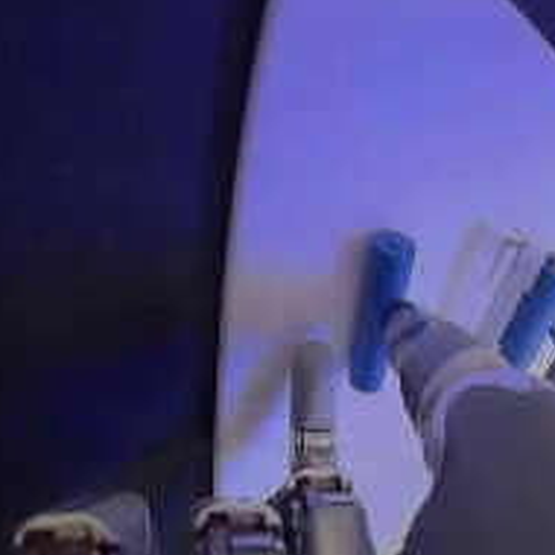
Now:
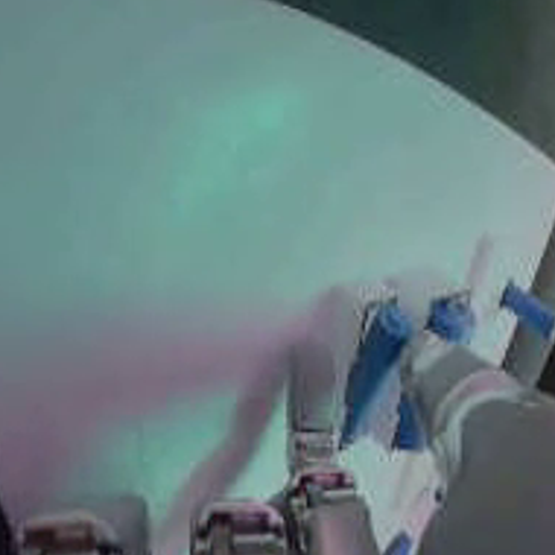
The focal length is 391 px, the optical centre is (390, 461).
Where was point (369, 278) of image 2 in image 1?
[502, 223]
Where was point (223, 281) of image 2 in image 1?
[419, 183]
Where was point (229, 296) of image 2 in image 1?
[419, 196]
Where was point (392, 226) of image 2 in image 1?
[526, 186]
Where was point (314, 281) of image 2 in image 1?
[470, 210]
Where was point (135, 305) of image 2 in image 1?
[364, 173]
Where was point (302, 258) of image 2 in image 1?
[468, 188]
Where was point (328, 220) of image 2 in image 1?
[490, 165]
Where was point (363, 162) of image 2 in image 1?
[521, 128]
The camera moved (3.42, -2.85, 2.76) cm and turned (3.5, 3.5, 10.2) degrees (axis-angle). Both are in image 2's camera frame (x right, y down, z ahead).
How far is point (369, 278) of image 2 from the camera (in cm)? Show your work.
Same point in image 1: (502, 223)
Lens distortion: too large to triangulate
Estimated depth ≈ 14.5 cm
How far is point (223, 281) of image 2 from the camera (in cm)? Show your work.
Same point in image 1: (419, 183)
Lens distortion: too large to triangulate
Estimated depth ≈ 9.5 cm
